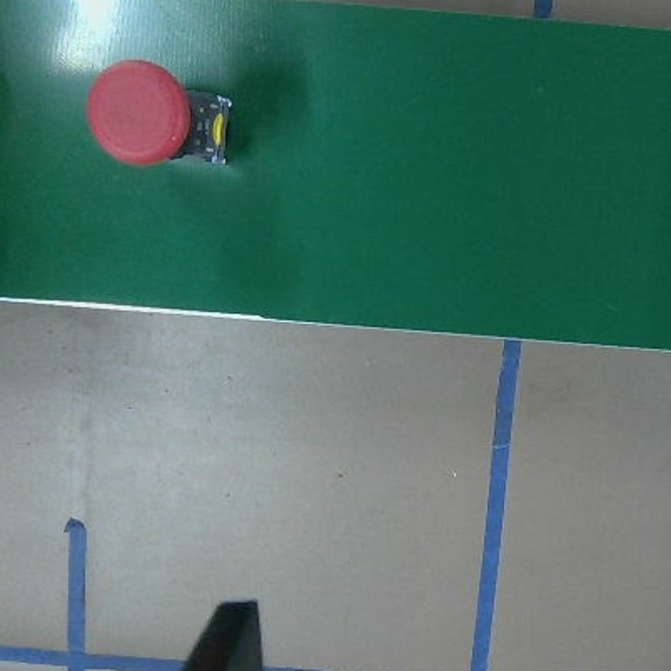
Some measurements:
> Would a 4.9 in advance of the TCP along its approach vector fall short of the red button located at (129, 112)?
yes
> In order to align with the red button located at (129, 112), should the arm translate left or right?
left
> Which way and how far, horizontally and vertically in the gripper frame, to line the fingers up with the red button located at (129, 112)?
5.3 in to the left, 5.1 in up
